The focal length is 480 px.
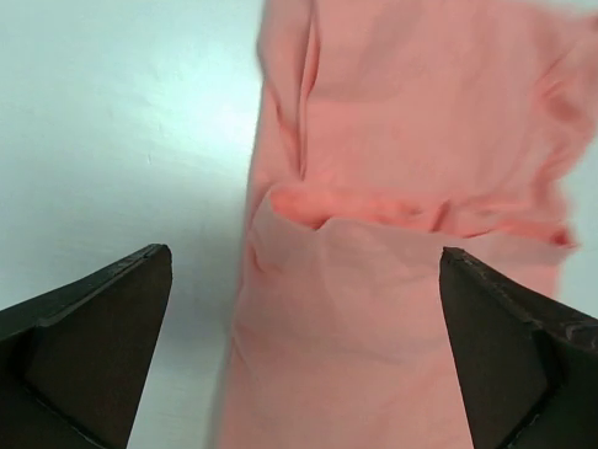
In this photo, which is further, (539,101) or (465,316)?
(539,101)

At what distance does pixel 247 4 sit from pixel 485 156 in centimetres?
18.4

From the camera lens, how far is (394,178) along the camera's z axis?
1.031 feet

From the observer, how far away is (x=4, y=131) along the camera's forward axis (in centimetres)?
28.7

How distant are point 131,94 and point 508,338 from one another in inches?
10.58

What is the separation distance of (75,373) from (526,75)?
0.320 meters

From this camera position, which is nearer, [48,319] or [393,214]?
[48,319]

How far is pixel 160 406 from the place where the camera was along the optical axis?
321 millimetres

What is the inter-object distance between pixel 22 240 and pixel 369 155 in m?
0.219

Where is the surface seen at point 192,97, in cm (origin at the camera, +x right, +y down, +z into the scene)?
(-6.6, -7.9, 30.2)

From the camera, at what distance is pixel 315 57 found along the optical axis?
0.928 ft

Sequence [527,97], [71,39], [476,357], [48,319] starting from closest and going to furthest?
[48,319] < [476,357] < [71,39] < [527,97]

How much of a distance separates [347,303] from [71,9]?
0.245m

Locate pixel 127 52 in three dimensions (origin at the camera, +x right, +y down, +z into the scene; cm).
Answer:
(-10.4, -10.5, 29.3)

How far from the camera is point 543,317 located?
88mm

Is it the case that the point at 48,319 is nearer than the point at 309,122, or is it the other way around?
the point at 48,319

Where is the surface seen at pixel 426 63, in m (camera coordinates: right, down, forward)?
(0.082, -0.103, 0.302)

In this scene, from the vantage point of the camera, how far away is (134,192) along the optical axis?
30.3cm

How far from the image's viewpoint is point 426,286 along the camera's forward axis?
32.1 cm

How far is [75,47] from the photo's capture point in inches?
11.33

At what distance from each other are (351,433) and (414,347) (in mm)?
71

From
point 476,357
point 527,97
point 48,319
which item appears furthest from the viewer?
point 527,97

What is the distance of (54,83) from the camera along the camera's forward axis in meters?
0.288
